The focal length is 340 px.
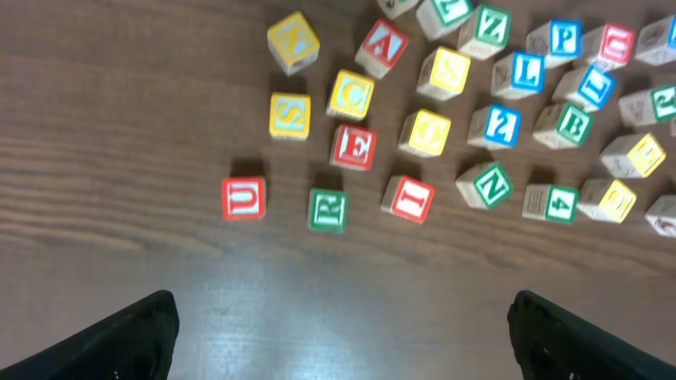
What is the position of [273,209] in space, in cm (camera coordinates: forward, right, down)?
(29.0, -5.7, 1.6)

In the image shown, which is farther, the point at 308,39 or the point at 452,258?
the point at 452,258

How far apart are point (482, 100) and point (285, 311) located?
25.9 cm

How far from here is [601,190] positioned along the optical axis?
0.31 metres

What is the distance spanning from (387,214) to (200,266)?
164mm

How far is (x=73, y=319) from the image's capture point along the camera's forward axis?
0.27 metres

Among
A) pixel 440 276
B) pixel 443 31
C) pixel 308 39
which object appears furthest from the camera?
pixel 440 276

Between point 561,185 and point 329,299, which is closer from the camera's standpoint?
point 329,299

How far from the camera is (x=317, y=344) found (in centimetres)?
30.1

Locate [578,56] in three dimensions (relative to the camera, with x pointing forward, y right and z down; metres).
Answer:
(0.297, 0.208, -0.117)

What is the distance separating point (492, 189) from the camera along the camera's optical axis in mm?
288

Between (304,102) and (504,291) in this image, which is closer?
(304,102)

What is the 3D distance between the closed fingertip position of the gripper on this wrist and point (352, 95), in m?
0.20

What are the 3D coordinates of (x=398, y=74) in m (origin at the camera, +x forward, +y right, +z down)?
(0.303, 0.051, -0.102)

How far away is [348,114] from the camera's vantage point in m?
0.27

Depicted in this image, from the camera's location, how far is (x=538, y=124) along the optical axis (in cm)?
32.2

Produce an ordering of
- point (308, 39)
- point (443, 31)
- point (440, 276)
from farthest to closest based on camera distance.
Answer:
point (440, 276), point (443, 31), point (308, 39)

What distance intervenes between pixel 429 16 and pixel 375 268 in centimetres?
22.2

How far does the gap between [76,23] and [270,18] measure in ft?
0.49

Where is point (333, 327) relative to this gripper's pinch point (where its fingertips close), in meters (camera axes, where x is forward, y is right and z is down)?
(0.207, -0.006, 0.088)

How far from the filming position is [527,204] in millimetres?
320

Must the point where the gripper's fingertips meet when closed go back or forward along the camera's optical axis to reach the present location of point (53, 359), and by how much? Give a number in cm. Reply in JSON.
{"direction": "back", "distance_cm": 3.6}

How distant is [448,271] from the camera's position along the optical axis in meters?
0.32

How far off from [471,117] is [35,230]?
37.3 cm

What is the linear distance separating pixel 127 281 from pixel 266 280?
111 mm

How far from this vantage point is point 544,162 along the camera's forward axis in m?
0.33

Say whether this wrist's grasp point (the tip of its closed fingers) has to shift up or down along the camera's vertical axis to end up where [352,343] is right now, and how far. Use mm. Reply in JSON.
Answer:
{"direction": "down", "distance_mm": 103}
